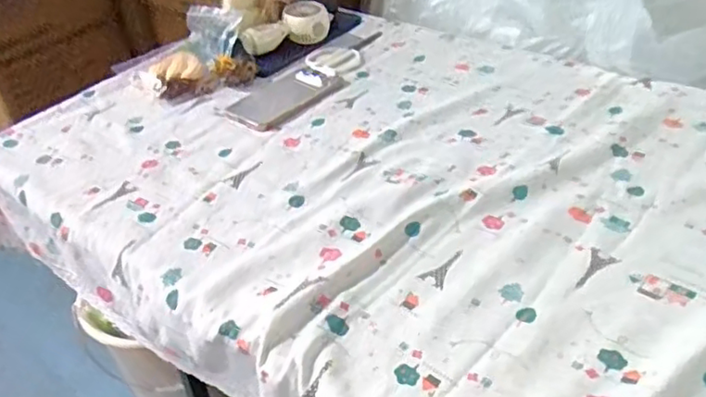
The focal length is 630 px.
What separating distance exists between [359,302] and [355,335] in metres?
0.037

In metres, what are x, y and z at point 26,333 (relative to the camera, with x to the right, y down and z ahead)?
(-0.876, 0.363, 1.657)

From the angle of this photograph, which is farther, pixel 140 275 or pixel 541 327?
pixel 140 275

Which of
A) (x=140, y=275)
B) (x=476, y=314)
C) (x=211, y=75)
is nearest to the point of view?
(x=476, y=314)

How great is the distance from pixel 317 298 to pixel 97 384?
46.40 inches

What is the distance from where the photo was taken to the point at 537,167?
676 mm

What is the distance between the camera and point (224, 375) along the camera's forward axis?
22.94 inches

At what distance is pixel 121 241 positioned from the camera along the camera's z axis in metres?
0.623

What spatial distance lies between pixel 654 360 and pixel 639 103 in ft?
1.335

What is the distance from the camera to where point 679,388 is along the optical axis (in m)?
0.441

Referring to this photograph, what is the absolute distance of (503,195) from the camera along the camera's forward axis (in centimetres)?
63.6

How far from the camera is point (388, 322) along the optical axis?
20.33 inches

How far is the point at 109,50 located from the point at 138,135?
825 millimetres

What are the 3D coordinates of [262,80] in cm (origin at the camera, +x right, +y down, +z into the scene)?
(-12.5, -16.2, 87.5)

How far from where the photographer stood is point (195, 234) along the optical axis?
2.054 ft

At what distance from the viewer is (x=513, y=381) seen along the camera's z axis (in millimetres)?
462

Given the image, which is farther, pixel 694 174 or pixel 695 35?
pixel 695 35

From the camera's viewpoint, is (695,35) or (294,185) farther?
(695,35)

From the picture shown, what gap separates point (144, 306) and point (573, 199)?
1.428 feet

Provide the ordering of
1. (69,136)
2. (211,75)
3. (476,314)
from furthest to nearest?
(211,75) → (69,136) → (476,314)

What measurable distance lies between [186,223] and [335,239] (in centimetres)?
15.9

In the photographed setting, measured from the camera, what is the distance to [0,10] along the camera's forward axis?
50.17 inches

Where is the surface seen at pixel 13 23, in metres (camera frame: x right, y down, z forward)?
(-0.708, -0.364, 1.309)
